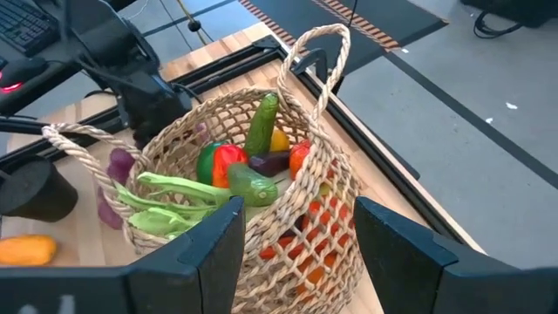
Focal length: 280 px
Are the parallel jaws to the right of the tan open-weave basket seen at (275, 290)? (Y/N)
Y
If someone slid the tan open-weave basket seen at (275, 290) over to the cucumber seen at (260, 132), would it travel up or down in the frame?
up
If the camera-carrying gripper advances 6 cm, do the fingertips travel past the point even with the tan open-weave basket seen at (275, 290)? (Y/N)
N
